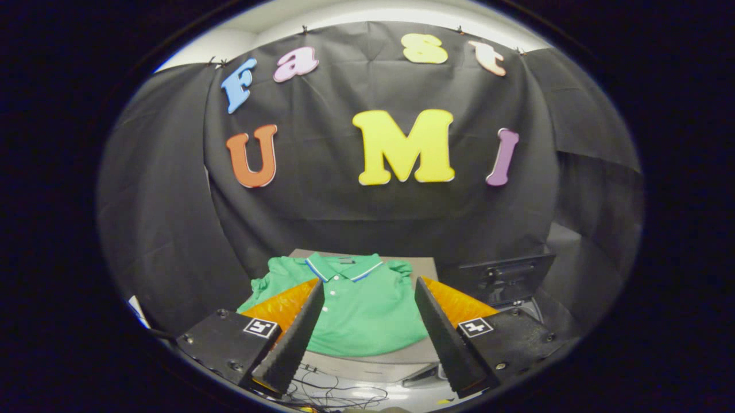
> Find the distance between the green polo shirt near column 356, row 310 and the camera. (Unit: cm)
23.7 cm
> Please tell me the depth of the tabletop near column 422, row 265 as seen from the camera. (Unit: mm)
381 mm
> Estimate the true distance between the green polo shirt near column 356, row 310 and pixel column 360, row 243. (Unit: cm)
54.2 cm
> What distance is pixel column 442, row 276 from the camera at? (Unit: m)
0.829 m
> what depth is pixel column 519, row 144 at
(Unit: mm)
555 mm
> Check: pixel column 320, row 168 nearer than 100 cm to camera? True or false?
true
